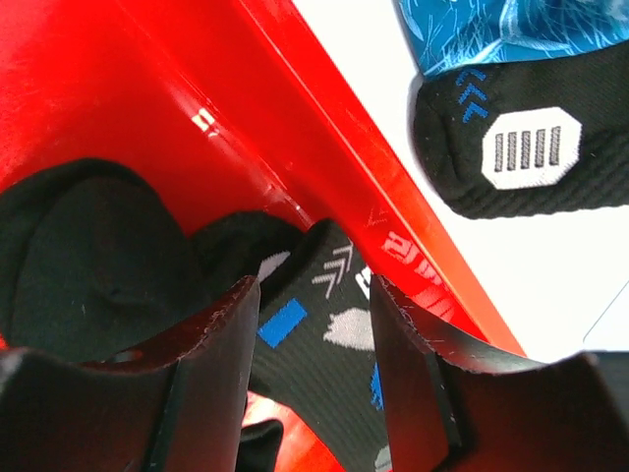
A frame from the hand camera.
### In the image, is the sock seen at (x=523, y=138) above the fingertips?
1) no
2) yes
2

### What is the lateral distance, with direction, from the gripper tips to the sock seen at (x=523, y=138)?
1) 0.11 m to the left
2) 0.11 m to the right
2

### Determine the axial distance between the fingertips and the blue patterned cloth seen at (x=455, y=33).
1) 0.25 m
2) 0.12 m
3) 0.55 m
2

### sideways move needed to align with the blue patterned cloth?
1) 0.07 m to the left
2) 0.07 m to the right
2

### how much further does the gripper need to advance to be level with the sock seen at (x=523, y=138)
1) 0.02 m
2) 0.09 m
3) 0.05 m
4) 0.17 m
2

